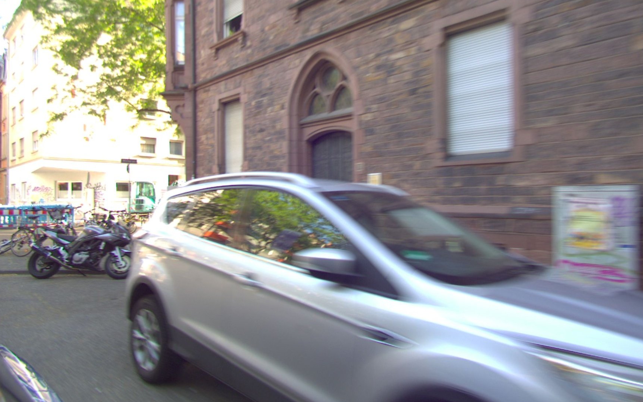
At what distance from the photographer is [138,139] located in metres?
26.5

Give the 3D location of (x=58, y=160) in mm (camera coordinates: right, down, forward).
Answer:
(-16519, -2482, 23324)

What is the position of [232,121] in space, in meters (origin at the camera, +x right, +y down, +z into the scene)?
(-2.43, -2.10, 10.12)

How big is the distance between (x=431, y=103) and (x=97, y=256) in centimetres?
695

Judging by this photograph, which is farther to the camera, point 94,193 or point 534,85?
point 94,193

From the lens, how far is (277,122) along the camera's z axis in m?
8.57

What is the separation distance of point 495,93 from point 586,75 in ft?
3.96

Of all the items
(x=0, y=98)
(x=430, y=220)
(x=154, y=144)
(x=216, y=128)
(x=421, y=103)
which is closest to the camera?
(x=430, y=220)

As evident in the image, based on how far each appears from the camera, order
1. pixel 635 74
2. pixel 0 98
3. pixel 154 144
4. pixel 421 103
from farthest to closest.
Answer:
pixel 0 98
pixel 154 144
pixel 421 103
pixel 635 74

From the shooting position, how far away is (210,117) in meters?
10.6

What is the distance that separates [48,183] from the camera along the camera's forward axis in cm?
2511

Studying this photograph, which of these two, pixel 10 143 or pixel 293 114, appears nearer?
pixel 293 114

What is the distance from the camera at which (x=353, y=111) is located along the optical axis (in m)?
7.28

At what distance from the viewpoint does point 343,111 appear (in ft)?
25.0

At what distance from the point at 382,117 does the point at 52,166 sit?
2426 centimetres

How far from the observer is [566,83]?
4.83 meters

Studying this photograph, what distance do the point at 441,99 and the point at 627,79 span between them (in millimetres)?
2330

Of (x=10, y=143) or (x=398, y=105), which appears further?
(x=10, y=143)

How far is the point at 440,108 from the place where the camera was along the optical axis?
5968mm

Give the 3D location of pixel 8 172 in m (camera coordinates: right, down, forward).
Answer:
(-25.63, -2.27, 30.41)

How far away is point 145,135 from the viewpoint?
26.9m

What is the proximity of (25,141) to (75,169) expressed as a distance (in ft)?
19.3

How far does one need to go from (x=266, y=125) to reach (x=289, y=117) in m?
0.75
